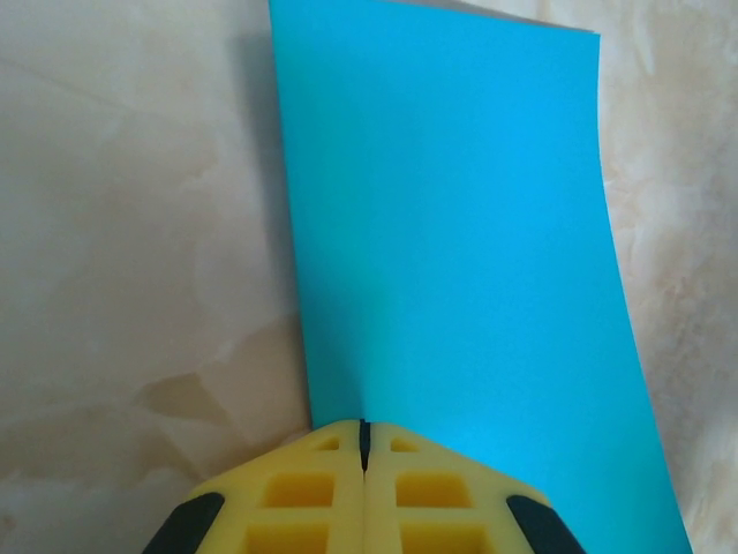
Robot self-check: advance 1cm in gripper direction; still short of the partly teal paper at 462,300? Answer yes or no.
yes
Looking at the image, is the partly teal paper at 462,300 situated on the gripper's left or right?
right
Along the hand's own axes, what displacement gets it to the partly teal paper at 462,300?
right 2.2cm, then up 2.3cm, then forward 2.1cm
